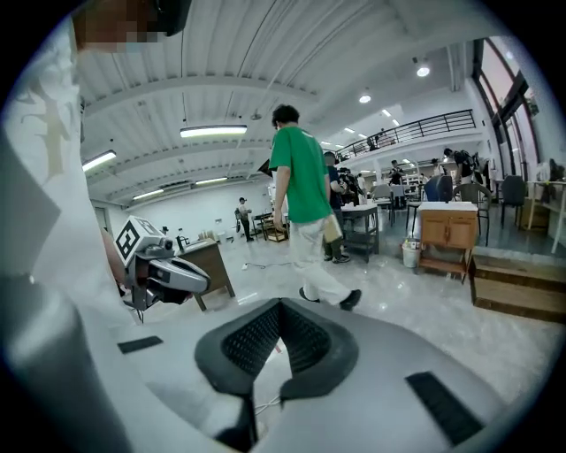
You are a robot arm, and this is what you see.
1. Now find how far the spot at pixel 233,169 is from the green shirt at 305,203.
Around 15.2 ft.
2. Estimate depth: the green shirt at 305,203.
It's 2.8 ft away.
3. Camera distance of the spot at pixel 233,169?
Roughly 14.7 ft.
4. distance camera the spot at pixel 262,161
Its depth is about 14.5 ft.
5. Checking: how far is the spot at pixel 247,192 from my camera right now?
Looks like 19.6 ft.
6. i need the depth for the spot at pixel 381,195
Around 7.2 ft.
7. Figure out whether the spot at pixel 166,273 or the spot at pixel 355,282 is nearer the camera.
It looks like the spot at pixel 166,273 is nearer.
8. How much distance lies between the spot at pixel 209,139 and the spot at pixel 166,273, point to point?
My estimate is 11.9 ft.
